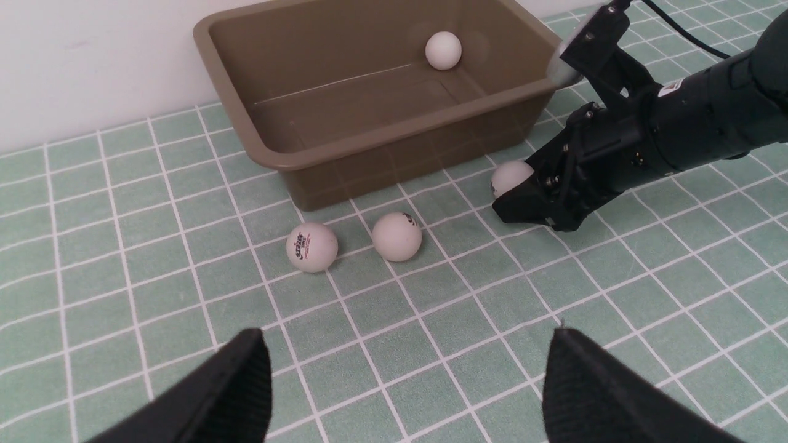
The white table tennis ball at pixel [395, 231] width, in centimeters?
In reality, the white table tennis ball at pixel [395, 231] is 3.9 centimeters wide.
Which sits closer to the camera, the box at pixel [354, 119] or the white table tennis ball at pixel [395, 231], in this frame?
When the box at pixel [354, 119] and the white table tennis ball at pixel [395, 231] are compared by distance to the camera, the closer is the white table tennis ball.
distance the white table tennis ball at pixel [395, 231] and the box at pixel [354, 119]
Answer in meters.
The distance separating the white table tennis ball at pixel [395, 231] and the box at pixel [354, 119] is roughly 0.187 meters.
